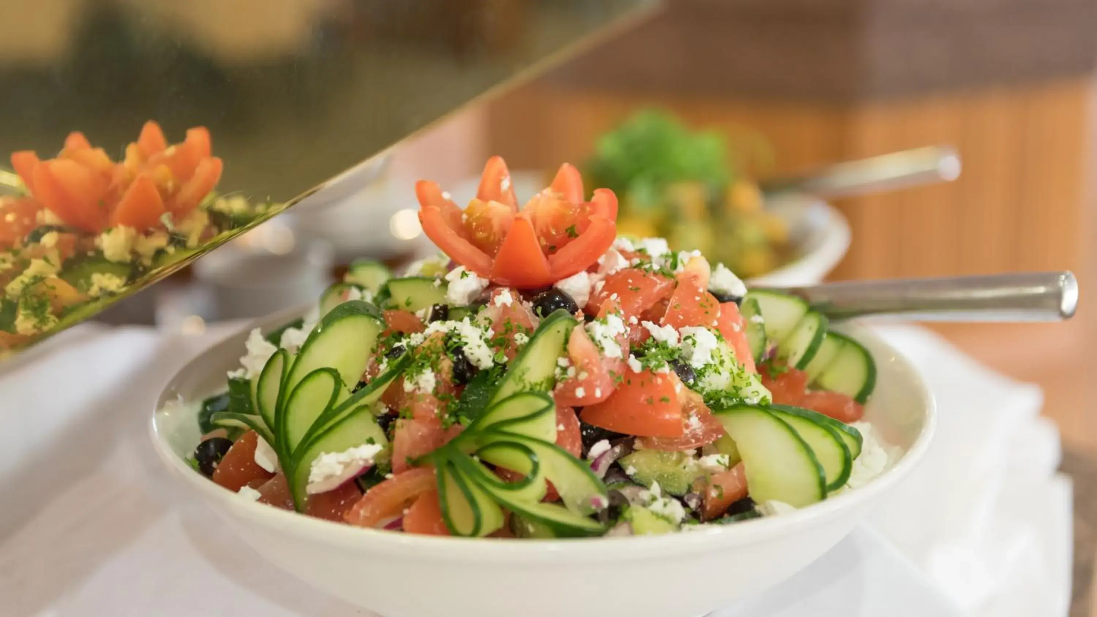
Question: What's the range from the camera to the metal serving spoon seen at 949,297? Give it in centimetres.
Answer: It's about 48.1 centimetres away.

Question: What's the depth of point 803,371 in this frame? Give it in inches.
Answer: Maybe 19.1 inches.

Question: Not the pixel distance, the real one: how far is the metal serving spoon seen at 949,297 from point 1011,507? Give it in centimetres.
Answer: Best guess: 10.8 centimetres.

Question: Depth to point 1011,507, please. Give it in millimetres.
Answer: 530 millimetres from the camera.

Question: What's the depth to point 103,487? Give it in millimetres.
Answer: Somewhere near 522 millimetres.

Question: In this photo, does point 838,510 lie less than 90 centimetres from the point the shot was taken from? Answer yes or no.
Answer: Yes

